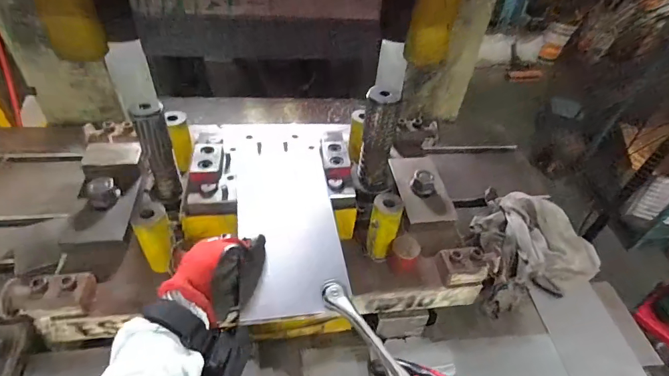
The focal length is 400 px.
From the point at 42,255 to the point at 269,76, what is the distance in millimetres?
1650

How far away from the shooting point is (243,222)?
0.500 metres

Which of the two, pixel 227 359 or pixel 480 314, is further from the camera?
pixel 480 314

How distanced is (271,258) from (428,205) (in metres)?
0.278

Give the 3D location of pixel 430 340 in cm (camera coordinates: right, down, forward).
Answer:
(15.2, 24.0, 62.1)

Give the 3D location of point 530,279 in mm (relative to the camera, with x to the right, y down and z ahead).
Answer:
(352, 164, 705)

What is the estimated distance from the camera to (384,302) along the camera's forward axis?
0.554 metres

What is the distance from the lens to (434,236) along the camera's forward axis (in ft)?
1.978

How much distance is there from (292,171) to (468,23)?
0.594 m

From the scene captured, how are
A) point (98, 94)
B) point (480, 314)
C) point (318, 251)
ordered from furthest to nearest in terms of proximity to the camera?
1. point (98, 94)
2. point (480, 314)
3. point (318, 251)

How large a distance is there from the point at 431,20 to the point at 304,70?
192.2cm

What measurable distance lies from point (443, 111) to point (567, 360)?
64.4 cm

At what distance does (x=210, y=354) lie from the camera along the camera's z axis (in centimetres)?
36.3

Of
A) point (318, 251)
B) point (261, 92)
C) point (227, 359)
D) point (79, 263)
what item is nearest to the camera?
point (227, 359)

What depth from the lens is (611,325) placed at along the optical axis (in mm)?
671

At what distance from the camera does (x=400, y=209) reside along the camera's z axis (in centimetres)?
53.4

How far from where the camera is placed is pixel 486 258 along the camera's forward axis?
55.5cm

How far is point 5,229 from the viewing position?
0.724m

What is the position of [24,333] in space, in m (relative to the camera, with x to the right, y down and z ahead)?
(-0.365, 0.172, 0.485)

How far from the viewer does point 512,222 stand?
29.96 inches

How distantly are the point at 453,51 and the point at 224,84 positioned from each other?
1416 millimetres

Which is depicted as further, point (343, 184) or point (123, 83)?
point (123, 83)

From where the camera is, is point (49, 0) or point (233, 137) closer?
point (49, 0)
